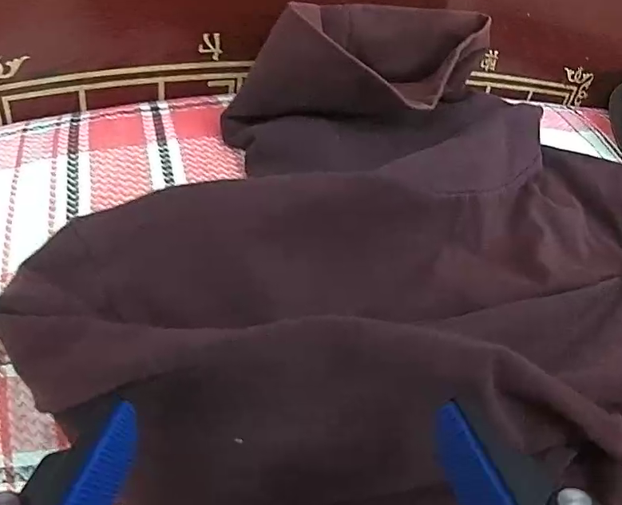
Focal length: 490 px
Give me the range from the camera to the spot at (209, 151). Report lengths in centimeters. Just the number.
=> 26.2
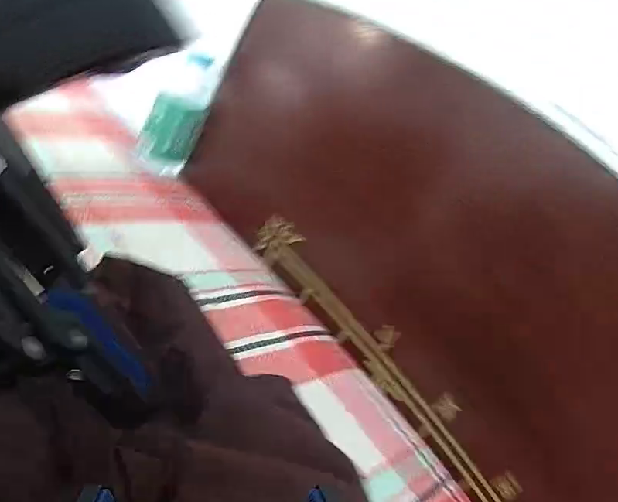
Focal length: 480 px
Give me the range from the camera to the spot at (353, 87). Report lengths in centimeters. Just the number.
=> 44.3
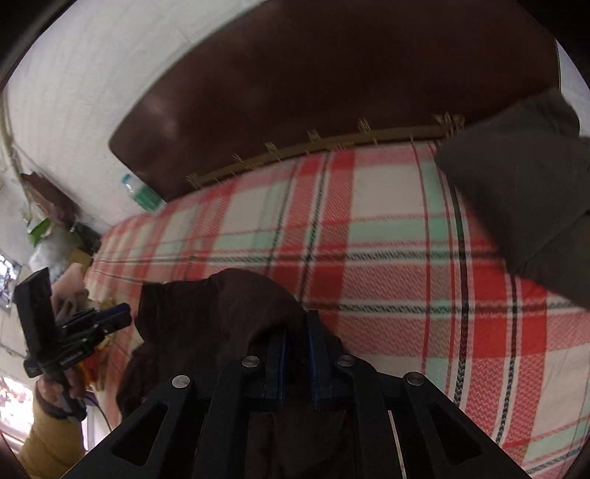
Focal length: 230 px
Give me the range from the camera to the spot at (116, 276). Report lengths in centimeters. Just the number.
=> 55.2
